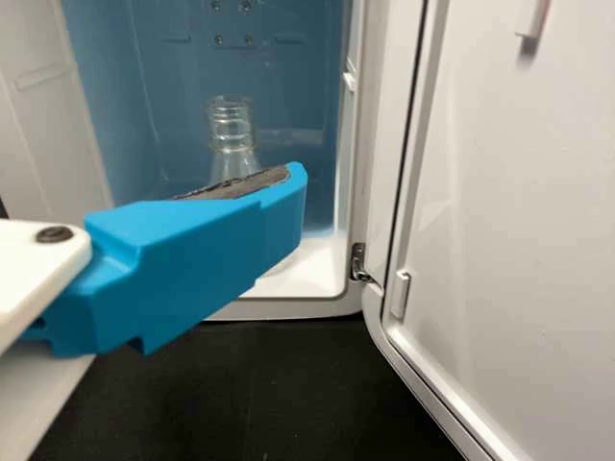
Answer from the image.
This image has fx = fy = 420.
From where the picture was taken, the flask near <232, 144> is about 31 cm away.
Along the camera's viewing axis, the open door near <519, 241> is 18 cm out.
Of pixel <281, 36> and pixel <195, 369>, nearest the camera position is pixel <195, 369>.
Pixel <255, 306> sits 34 cm from the camera.
In camera coordinates, pixel <56, 177> has a depth of 30 cm.
Measured from the camera, pixel <114, 428> is 27 cm away.
